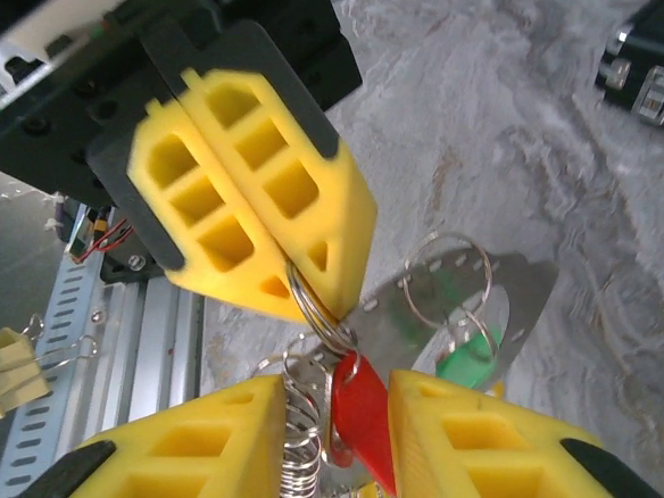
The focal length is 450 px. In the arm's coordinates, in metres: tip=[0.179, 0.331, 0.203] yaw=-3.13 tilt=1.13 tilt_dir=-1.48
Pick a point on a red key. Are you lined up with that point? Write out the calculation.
Red key: pixel (359, 407)
Where the gripper would land, going straight down: (347, 411)
Gap right in the picture ≈ 0.003 m
Gap up in the picture ≈ 0.002 m
Picture right, in the arm's axes = (cos(yaw), sin(yaw)) = (cos(-3.13), sin(-3.13)) = (-1.000, -0.012)
Picture up, in the arm's axes = (-sin(yaw), cos(yaw)) = (0.012, -1.000)
Move = gap right · picture right + gap up · picture up = 0.003 · (-1.000, -0.012) + 0.002 · (0.012, -1.000) = (-0.003, -0.002) m
New position = tip + move = (0.179, 0.331) + (-0.003, -0.002) = (0.176, 0.329) m
Length of the move = √((-0.003)² + (-0.002)²) = 0.004 m
Lined up (within 0.02 m)? 0.004 < 0.02, so yes
